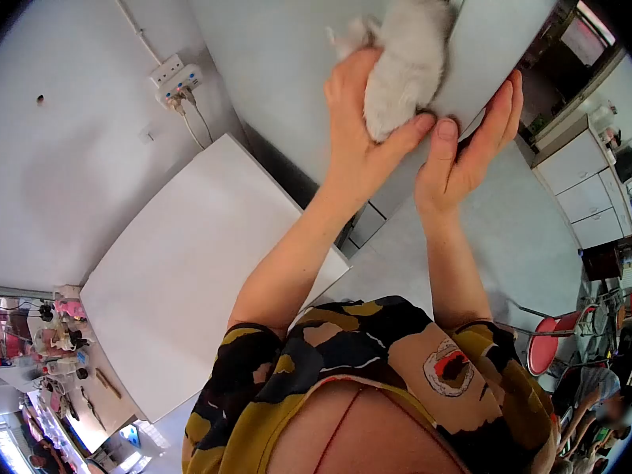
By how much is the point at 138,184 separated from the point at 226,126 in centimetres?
33.4

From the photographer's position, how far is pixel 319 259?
27.7 cm

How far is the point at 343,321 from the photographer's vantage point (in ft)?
1.252

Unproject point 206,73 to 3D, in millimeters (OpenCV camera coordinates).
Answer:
(-278, -426, 476)

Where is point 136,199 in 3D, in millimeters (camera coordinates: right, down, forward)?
(-547, -123, 592)

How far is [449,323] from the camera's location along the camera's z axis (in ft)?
0.963

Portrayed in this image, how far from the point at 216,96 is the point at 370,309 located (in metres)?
0.676

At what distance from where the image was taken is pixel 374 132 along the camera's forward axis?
0.183 meters

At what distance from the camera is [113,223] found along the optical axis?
0.540m

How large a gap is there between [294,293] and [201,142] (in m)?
0.613

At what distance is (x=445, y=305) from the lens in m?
0.295

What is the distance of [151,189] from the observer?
0.647 metres

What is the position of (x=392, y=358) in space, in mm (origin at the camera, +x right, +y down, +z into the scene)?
(80, 125, 221)

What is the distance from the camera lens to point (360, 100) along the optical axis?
0.538ft

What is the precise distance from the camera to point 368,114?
0.169m
